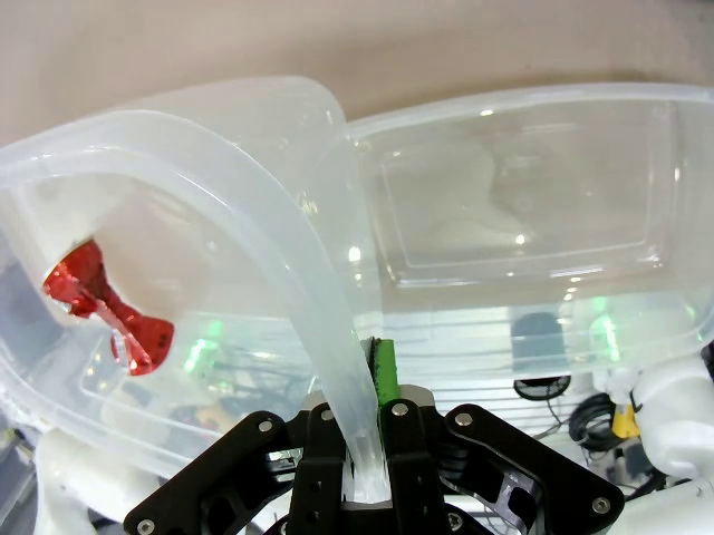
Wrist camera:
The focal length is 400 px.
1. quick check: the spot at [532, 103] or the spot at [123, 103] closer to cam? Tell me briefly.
The spot at [532, 103] is the nearer one.
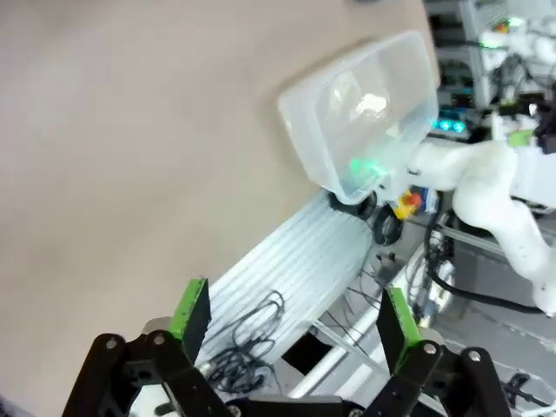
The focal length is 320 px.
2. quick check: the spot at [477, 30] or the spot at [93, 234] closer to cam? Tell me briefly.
The spot at [93, 234] is the nearer one.
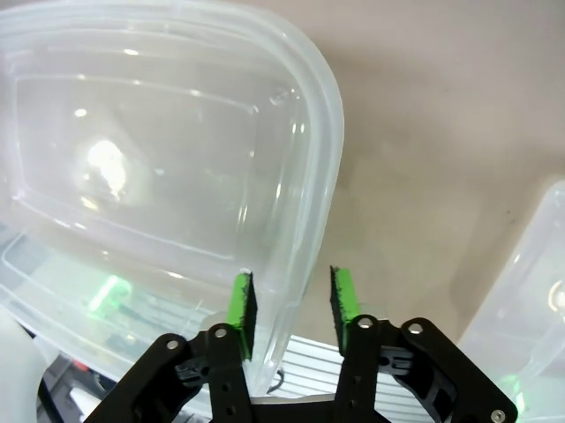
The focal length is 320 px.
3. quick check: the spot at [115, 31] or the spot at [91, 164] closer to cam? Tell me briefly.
The spot at [115, 31] is the nearer one.
